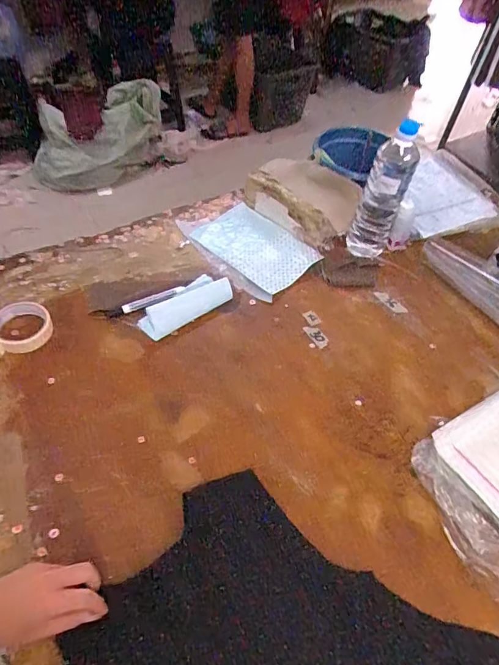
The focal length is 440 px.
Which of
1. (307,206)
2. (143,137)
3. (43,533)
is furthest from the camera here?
(143,137)

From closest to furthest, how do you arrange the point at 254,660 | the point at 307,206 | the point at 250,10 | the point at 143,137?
the point at 254,660
the point at 307,206
the point at 250,10
the point at 143,137

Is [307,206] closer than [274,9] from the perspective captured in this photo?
Yes

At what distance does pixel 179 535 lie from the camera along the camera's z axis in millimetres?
550

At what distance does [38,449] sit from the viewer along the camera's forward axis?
24.17 inches

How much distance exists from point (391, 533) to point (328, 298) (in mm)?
411

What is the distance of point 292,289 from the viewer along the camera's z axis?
828 millimetres

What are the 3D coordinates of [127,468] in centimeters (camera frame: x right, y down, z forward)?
(-16.8, 18.8, 61.1)

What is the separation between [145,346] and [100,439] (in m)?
0.167

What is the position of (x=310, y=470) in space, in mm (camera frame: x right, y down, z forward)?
(87, 196, 627)

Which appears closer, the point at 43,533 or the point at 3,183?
the point at 43,533

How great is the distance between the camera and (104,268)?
2.738 ft

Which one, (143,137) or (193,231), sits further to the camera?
(143,137)

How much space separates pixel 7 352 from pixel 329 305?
1.788 ft

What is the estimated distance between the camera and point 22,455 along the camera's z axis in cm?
60.5

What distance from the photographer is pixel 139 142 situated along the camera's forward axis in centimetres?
219.0

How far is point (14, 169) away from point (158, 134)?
703 millimetres

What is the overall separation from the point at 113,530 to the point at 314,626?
268 mm

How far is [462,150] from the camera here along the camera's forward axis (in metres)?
2.003

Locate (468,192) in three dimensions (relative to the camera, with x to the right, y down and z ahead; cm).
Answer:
(50.4, -32.2, 102.3)

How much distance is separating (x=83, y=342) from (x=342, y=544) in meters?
0.492

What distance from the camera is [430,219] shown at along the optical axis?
95.5cm

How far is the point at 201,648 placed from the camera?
49.9 cm
